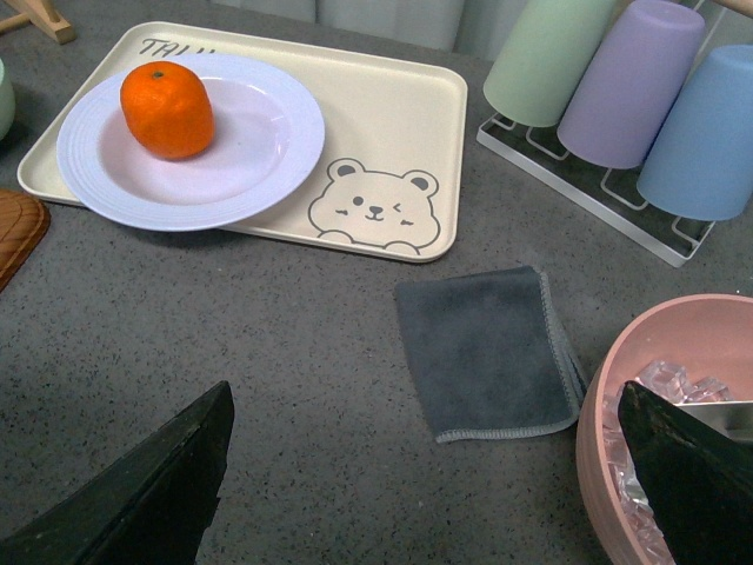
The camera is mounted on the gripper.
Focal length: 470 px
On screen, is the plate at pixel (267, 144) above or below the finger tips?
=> Above.
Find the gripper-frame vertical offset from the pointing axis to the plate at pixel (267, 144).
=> 33 mm down.
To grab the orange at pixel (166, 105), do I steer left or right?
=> Left.
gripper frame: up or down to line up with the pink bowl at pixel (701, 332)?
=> Down.
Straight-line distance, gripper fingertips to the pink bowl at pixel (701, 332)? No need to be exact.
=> Approximately 274 mm.
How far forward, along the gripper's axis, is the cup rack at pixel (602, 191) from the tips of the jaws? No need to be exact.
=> Approximately 350 mm.
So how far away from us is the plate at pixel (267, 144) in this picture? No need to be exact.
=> Approximately 436 mm.
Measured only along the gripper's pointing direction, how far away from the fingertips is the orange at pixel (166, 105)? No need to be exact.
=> Approximately 316 mm.
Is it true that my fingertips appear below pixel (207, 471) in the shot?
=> No.
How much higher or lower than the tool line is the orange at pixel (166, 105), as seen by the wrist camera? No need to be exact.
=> 10 mm up.
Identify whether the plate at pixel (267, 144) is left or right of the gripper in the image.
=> Left.
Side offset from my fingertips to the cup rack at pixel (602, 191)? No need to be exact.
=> 203 mm to the right.
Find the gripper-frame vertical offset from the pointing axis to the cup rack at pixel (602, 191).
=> 71 mm down.
